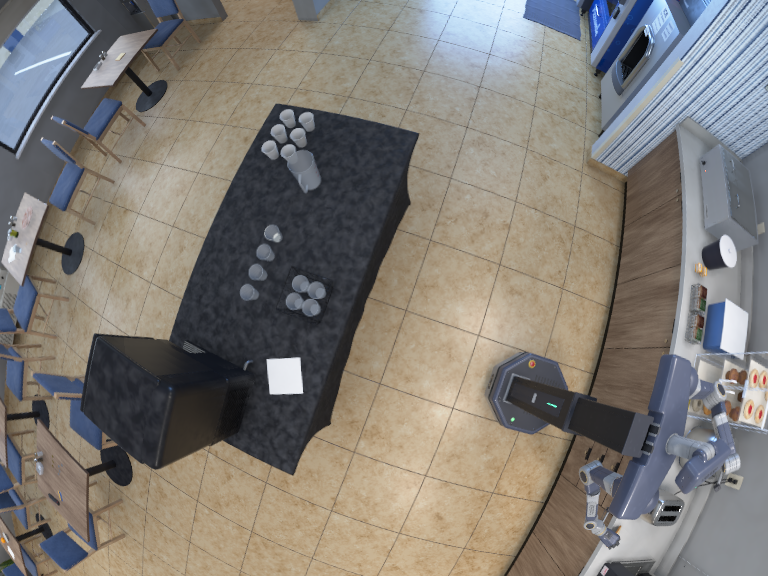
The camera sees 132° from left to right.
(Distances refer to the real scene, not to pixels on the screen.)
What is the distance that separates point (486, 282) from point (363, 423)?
4.196ft

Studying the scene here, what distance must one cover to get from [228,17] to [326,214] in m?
3.773

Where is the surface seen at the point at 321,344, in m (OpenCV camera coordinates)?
(-0.280, 0.253, 1.463)

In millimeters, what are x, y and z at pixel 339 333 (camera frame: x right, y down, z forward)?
(-198, 203, 1468)

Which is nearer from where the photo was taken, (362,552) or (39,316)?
(362,552)

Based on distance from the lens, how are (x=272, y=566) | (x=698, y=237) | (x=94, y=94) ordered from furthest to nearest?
(x=94, y=94) > (x=272, y=566) > (x=698, y=237)

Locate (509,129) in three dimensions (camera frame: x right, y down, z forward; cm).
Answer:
(104.4, -131.9, 242.5)

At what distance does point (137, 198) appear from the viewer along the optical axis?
8.268ft

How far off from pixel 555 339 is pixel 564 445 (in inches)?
31.71

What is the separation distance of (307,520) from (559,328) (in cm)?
232.3

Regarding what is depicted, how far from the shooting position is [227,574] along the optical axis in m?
1.920

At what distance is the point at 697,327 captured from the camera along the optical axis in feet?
3.765

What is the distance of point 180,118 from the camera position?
2.646m

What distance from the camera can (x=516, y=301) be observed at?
2201mm

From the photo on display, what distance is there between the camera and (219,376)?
45.07 inches

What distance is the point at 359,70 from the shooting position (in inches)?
102.26

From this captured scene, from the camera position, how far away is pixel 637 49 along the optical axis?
5.416 feet

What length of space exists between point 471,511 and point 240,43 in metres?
4.957

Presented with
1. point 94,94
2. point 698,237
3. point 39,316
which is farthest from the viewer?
point 94,94

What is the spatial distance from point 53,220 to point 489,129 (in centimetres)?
496.0

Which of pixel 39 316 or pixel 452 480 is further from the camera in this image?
pixel 39 316

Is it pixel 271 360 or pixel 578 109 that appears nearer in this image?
pixel 271 360

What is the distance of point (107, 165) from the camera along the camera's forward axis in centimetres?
263.7
